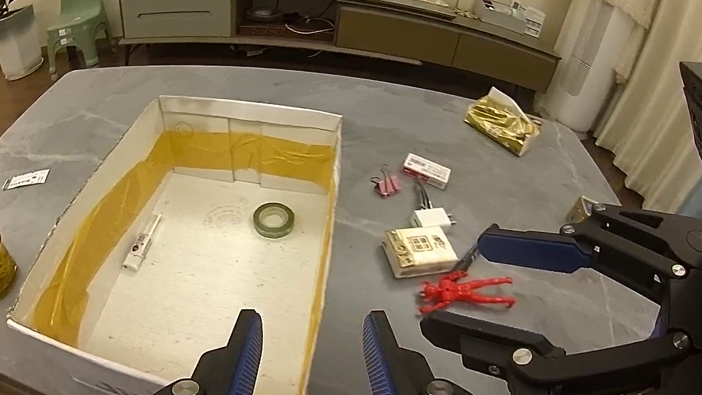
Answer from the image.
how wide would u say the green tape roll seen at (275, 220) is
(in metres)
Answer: 0.050 m.
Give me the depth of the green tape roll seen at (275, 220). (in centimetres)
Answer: 43.3 cm.
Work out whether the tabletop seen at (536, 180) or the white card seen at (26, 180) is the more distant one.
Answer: The tabletop.
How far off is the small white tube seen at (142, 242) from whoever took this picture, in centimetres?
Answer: 38.2 cm.
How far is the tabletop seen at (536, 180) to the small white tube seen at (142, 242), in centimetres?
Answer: 62.8 cm.
